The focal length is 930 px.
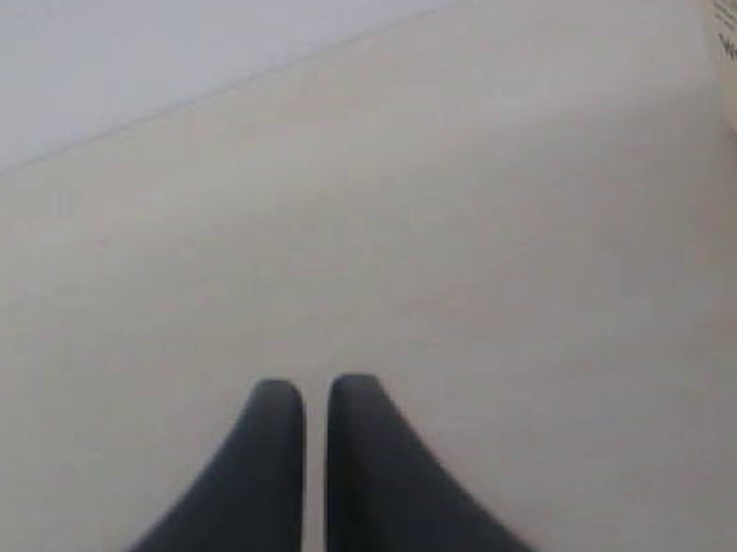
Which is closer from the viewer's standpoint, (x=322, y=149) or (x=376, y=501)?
(x=376, y=501)

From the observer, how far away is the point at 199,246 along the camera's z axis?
1.757 feet

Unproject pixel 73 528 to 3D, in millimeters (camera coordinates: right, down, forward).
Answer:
(-126, 107, 399)

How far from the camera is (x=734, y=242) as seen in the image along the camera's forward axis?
389 millimetres

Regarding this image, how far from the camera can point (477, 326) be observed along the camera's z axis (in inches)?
15.94

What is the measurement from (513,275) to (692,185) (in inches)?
3.47

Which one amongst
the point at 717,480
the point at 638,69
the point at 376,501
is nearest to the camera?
the point at 376,501

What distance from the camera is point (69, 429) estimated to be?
448 mm

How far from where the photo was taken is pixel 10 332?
53.5 centimetres

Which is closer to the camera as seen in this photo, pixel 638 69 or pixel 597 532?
pixel 597 532

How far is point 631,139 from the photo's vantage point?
46.8cm

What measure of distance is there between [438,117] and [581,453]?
26.3cm

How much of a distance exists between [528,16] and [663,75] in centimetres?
13.6

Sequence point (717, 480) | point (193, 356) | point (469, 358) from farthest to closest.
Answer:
point (193, 356)
point (469, 358)
point (717, 480)

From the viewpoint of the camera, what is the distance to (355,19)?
67.6 centimetres

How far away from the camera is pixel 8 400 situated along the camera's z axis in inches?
18.93

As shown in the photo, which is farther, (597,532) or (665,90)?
(665,90)

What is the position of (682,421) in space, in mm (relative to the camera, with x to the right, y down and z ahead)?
(108, 50, 336)

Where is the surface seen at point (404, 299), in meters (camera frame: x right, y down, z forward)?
(0.017, 0.011, 0.435)

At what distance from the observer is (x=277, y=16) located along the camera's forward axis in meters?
0.667

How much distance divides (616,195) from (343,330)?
0.140 meters

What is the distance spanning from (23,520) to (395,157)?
27.1cm

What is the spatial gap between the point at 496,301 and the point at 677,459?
110 mm
